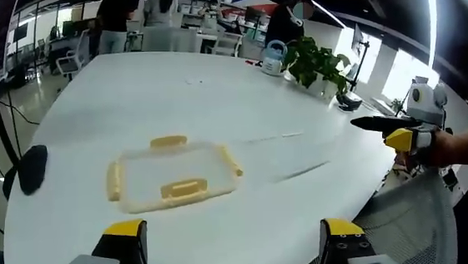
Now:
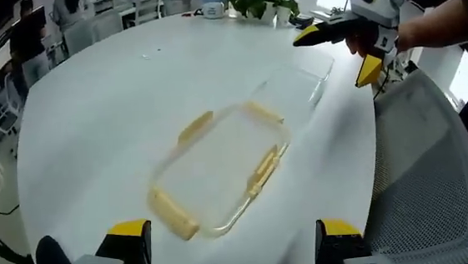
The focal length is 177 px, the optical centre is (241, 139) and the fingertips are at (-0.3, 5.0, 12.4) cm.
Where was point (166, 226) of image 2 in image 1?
[105, 185]
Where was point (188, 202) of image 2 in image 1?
[128, 182]
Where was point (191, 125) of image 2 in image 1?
[164, 138]
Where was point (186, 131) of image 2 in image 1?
[158, 140]
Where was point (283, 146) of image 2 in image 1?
[223, 190]
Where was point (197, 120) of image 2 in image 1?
[170, 137]
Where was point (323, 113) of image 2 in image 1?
[287, 188]
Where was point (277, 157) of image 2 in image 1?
[207, 192]
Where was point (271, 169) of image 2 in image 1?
[196, 197]
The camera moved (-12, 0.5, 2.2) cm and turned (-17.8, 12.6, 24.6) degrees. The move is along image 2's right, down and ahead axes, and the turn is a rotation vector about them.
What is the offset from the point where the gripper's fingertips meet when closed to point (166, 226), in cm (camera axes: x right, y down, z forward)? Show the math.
Match in image 1: (105, 185)
Lens distortion: too large to triangulate
Depth ≈ 15.1 cm
Right of the camera ≈ -7.6 cm
Down from the camera ≈ 8.8 cm
From the fingertips = (right, down, depth) − fingertips = (-7.6, 8.8, 15.1) − (-0.3, 5.0, 12.4) = (-7.3, 3.8, 2.7) cm
Is that point where the fingertips would close? no
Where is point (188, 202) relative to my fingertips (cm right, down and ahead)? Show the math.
Match in image 1: (128, 182)
Lens distortion: too large to triangulate
Depth ≈ 17.2 cm
Right of the camera ≈ -5.6 cm
Down from the camera ≈ 6.6 cm
From the fingertips = (right, down, depth) − fingertips = (-5.6, 6.6, 17.2) − (-0.3, 5.0, 12.4) = (-5.3, 1.6, 4.8) cm
Is that point where the fingertips would close? no
